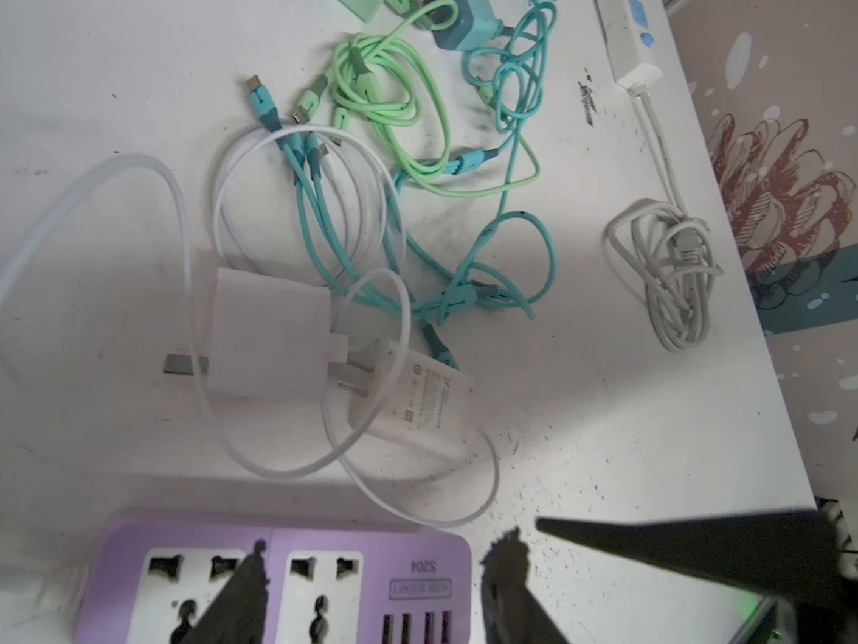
Operator: I'm teleoperating. How do I nudge the gripper in its own frame to get to the plain square charger at 269,343 in centimeters? Round it.
Robot: 4 cm left, then 1 cm up, then 10 cm forward
Operator: How far forward along the gripper's axis does the labelled white plug at 419,399 sit relative to the gripper's fingertips in centimeters? Round it.
Robot: ~11 cm
Operator: how far is the labelled white plug at 419,399 off the gripper centerline, left or right in centimeters? Round it.
Robot: 3 cm right
